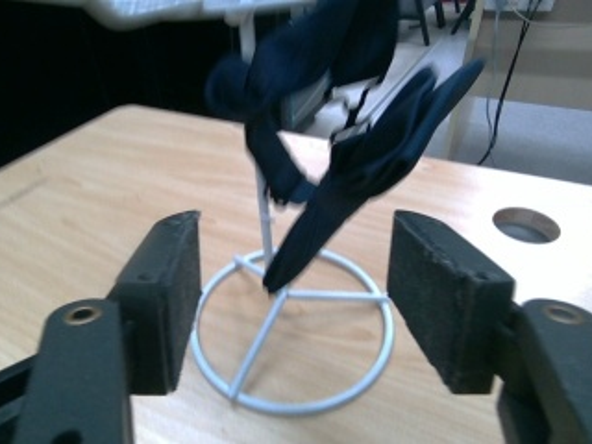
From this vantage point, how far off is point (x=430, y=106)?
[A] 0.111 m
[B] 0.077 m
A
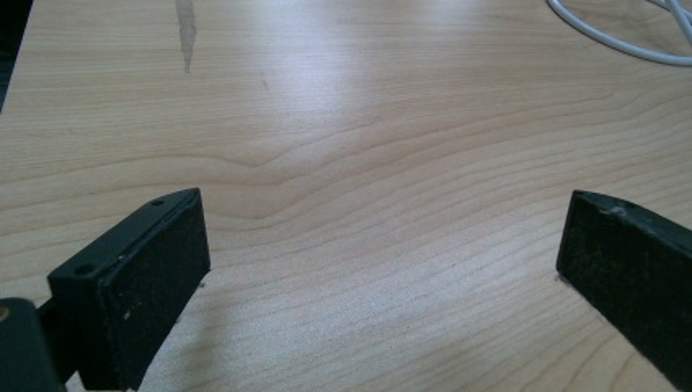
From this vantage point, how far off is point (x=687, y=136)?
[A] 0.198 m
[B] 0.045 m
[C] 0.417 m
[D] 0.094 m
A
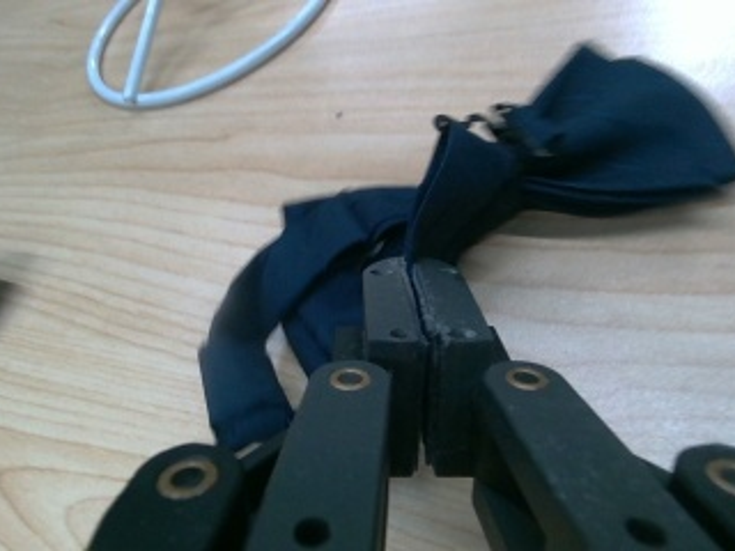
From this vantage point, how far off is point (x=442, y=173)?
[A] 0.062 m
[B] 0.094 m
B
